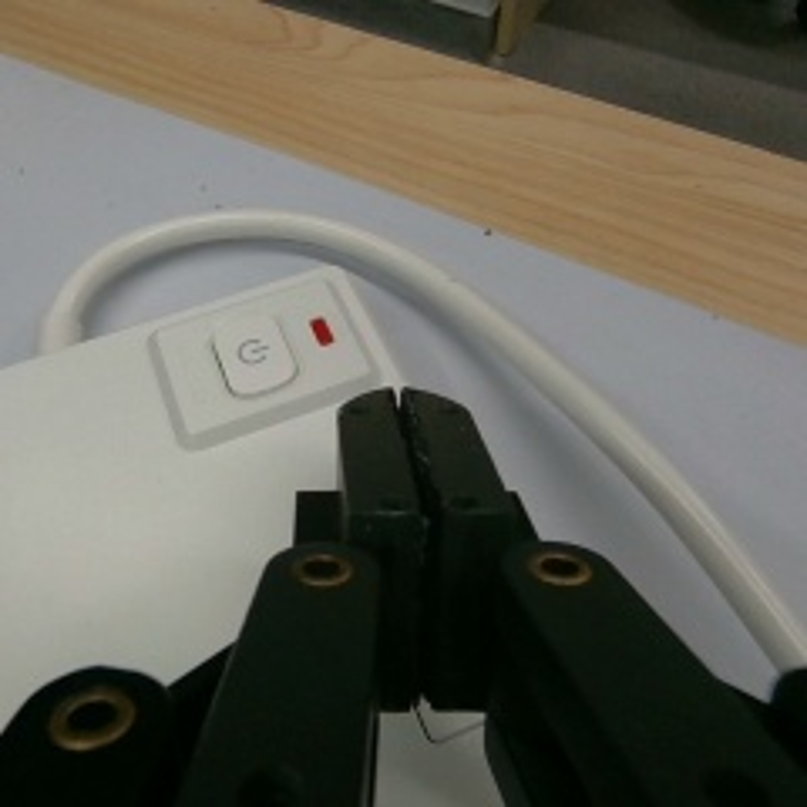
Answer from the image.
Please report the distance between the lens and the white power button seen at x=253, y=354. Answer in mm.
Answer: Around 138 mm.
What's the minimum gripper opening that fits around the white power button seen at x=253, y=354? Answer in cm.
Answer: Around 1.2 cm.
